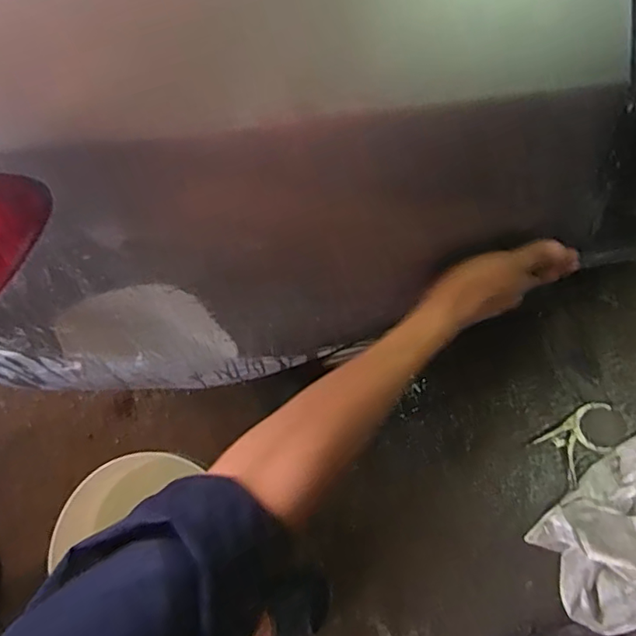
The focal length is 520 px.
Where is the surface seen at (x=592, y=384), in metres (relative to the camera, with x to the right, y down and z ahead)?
(0.669, 0.161, 1.260)

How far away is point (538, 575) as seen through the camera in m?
1.150

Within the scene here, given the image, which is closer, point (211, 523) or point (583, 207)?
point (211, 523)

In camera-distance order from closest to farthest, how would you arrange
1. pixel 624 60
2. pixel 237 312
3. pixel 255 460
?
1. pixel 624 60
2. pixel 255 460
3. pixel 237 312

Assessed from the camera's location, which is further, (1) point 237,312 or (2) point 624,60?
(1) point 237,312

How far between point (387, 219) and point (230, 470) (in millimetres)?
249

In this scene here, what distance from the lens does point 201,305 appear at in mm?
491

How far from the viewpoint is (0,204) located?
30.8cm

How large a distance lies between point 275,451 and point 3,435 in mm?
1069

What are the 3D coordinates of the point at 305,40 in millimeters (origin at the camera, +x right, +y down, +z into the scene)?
(-9, -189, 347)

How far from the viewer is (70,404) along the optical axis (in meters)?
1.232

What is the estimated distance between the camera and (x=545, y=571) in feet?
3.780

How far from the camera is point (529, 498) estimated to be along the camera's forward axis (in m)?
1.193

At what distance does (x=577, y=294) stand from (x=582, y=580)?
664mm

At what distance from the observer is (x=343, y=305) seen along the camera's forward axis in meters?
0.523

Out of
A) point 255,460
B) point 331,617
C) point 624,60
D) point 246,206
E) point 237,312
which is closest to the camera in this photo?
point 624,60

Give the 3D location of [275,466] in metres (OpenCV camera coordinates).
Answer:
(-0.031, 0.108, 0.388)

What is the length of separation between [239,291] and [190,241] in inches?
2.89

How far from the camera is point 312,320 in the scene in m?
0.540

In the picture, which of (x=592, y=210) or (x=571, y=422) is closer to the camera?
(x=592, y=210)

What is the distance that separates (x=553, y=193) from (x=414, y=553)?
99.6 centimetres

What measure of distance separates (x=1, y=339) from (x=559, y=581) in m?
1.182

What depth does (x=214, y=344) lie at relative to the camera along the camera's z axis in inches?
22.49
